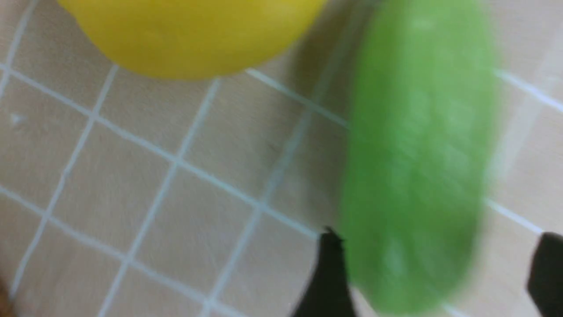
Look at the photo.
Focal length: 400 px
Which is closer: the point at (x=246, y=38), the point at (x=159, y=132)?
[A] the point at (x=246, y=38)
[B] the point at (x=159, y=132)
A
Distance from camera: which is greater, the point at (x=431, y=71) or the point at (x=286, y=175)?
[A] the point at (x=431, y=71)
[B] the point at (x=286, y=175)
B
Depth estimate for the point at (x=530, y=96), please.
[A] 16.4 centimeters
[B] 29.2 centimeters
A
